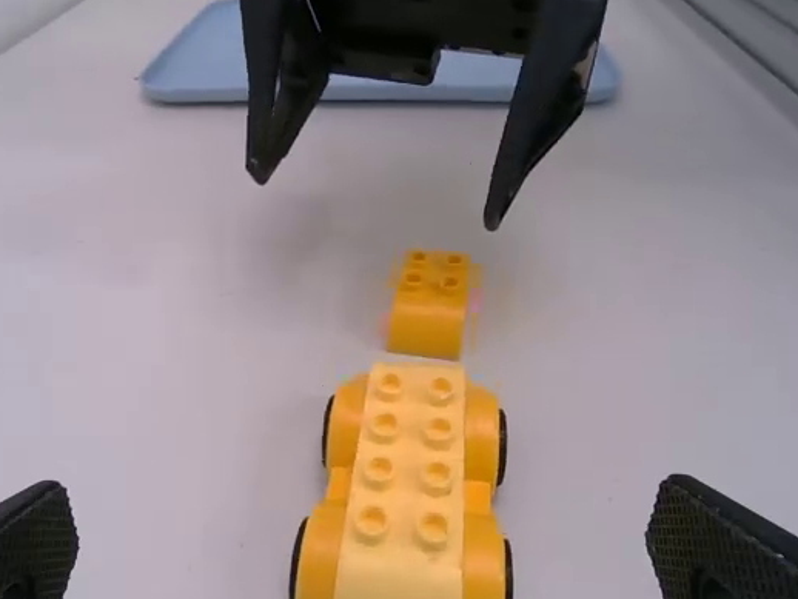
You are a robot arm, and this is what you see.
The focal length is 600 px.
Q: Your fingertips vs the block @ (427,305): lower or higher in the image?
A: Lower.
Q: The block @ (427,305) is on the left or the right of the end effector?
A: Right.
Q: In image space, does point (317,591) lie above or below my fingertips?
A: Below.
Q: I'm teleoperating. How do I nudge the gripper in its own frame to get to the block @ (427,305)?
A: 27 mm right, 44 mm down and 156 mm forward.
